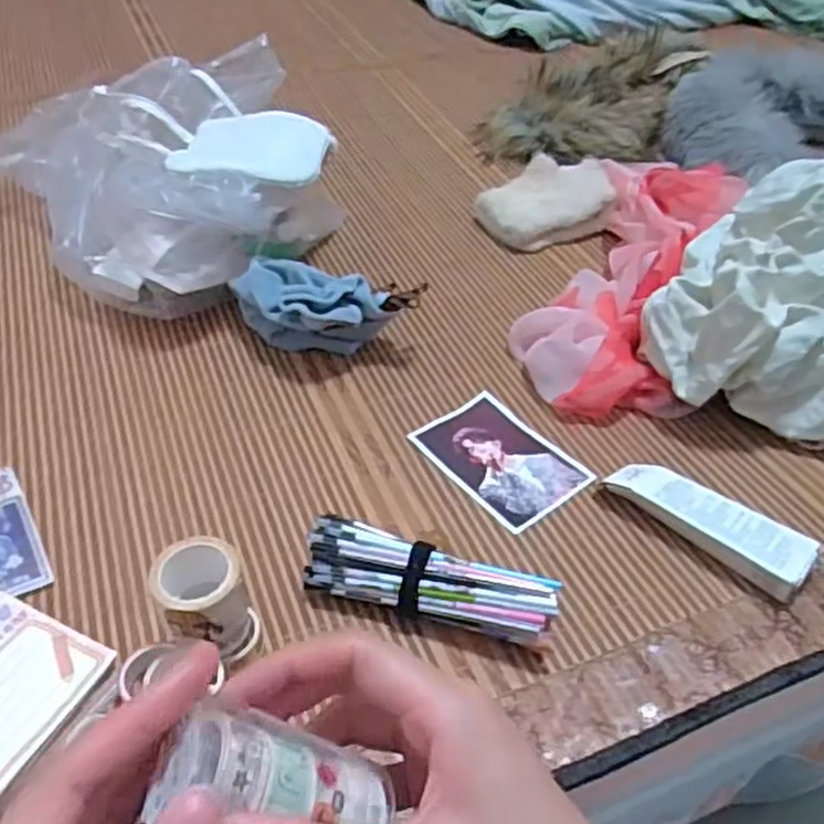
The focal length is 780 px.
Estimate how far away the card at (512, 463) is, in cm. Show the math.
Edge pixels: (407, 435), (595, 479)
Actual size: about 12.8 cm
Size in pixels = sqrt((595 - 407)^2 + (479 - 435)^2) = 193 px
Depth = focal length * actual size / size in pixels = 780 * 12.8 / 193 = 51.7 cm
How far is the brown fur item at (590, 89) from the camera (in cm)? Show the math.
Edge pixels: (475, 144), (707, 52)
Actual size: about 29.7 cm
Size in pixels = sqrt((707 - 475)^2 + (144 - 52)^2) = 250 px
Depth = focal length * actual size / size in pixels = 780 * 29.7 / 250 = 92.7 cm
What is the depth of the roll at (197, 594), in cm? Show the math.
Edge pixels: (219, 539), (220, 649)
Actual size: about 5.2 cm
Size in pixels = sqrt((220 - 219)^2 + (649 - 539)^2) = 110 px
Depth = focal length * actual size / size in pixels = 780 * 5.2 / 110 = 36.9 cm
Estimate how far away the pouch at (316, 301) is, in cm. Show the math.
Edge pixels: (239, 276), (416, 307)
Actual size: about 13.3 cm
Size in pixels = sqrt((416 - 239)^2 + (307 - 276)^2) = 180 px
Depth = focal length * actual size / size in pixels = 780 * 13.3 / 180 = 57.6 cm
